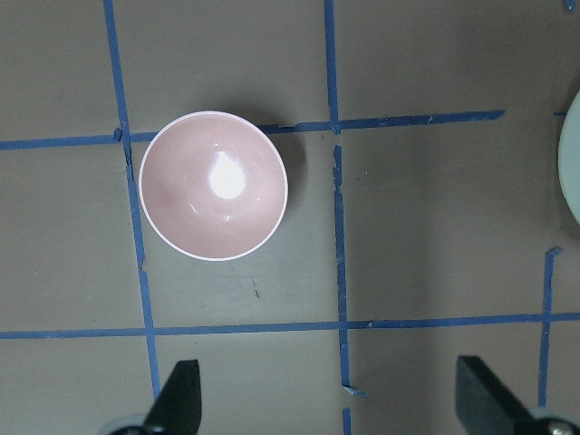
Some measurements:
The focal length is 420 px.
- left/right shift for the pink bowl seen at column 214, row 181: Left: 10.2 cm.
- the pink bowl depth along approach from the fingertips: 32.7 cm.
- Image-frame vertical shift to point the jaws at the pink bowl: Up.
